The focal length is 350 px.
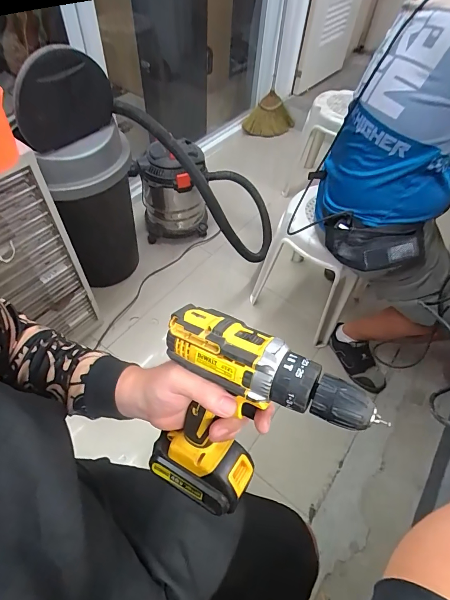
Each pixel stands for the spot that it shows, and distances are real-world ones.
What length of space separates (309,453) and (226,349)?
0.949 metres

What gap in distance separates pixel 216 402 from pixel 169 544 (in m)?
0.258

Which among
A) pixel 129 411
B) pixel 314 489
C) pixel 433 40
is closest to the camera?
pixel 129 411

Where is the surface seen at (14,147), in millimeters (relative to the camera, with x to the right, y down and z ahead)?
(-433, -313, 719)

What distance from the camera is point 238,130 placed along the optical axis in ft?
7.667

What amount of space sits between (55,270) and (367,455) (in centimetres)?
108.7

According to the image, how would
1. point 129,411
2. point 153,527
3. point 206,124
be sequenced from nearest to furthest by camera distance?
point 129,411
point 153,527
point 206,124

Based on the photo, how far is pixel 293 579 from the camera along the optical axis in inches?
21.39

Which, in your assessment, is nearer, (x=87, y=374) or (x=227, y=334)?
(x=227, y=334)

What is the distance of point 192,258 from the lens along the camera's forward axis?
1.596 m

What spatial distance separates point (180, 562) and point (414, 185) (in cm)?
79.7

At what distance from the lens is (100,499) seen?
0.437m

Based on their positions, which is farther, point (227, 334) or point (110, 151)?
point (110, 151)

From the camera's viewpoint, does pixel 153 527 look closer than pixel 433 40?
Yes

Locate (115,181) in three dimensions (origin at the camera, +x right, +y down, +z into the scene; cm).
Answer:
(-35.6, -38.5, 113.5)

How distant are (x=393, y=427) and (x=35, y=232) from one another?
3.908ft

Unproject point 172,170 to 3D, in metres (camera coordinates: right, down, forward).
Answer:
(-0.202, -0.501, 1.350)

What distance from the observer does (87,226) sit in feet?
3.990

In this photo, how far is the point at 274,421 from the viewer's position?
1170 mm

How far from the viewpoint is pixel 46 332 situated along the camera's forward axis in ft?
1.499

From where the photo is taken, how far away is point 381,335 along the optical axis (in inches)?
44.55

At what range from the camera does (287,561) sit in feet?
1.811

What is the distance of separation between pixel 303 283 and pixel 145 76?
1.634 m
